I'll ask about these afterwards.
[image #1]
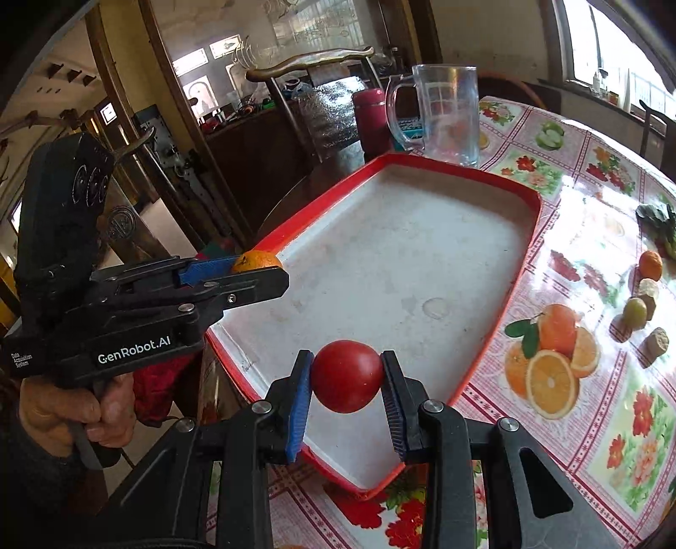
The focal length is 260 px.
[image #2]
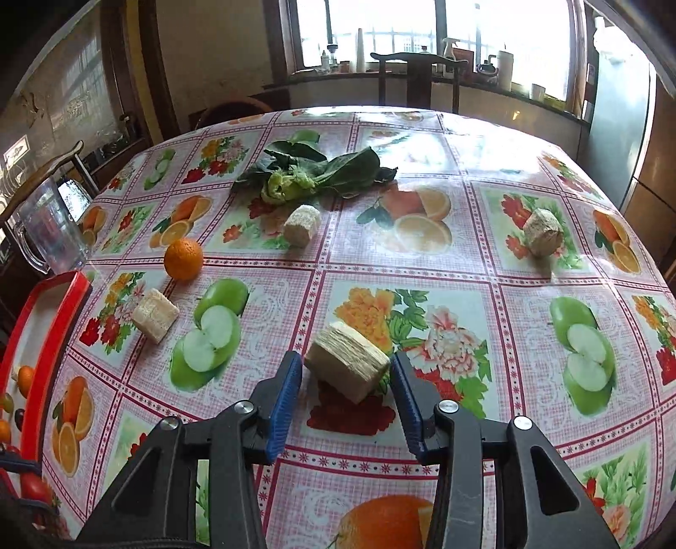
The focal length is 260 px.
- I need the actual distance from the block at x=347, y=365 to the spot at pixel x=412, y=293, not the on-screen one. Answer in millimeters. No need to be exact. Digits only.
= 73
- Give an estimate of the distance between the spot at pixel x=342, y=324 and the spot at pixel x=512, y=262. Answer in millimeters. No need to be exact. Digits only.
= 143
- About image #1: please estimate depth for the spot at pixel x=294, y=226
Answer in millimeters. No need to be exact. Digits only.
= 255
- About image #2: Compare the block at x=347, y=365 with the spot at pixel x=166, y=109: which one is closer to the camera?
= block at x=347, y=365
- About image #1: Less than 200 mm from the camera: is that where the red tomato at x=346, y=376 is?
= Yes
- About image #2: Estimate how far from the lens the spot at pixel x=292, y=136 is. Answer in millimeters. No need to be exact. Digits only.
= 298
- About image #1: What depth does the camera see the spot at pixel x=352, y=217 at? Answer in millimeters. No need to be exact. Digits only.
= 275
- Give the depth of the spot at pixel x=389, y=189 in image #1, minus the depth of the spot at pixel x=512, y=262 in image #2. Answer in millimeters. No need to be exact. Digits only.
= 124
